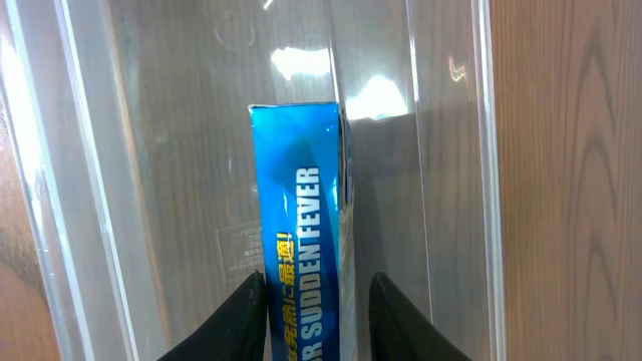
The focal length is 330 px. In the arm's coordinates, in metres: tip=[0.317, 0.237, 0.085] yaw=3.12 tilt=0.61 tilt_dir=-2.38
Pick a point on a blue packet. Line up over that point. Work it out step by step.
Blue packet: at (299, 329)
Spot straight below the gripper: (242, 239)
Offset right in the image ≈ -0.011 m, after correcting for the viewing angle (in raw pixels, the point is right of the landing spot)
Offset up in the image ≈ -0.001 m
Image right, in the arm's axes = (cos(yaw), sin(yaw)) = (cos(3.12), sin(3.12)) = (-1.000, 0.022)
Image up, in the arm's axes = (-sin(yaw), cos(yaw)) = (-0.022, -1.000)
Move = offset right * image right + offset up * image up = -0.011 * (-1.000, 0.022) + (-0.001) * (-0.022, -1.000) = (0.011, 0.001) m
Target = tip + move = (0.317, 0.237) + (0.011, 0.001) = (0.328, 0.238) m
Length of the move = sqrt(0.011^2 + 0.001^2) = 0.011 m
Already lined up (within 0.02 m)? 0.011 < 0.02, so yes
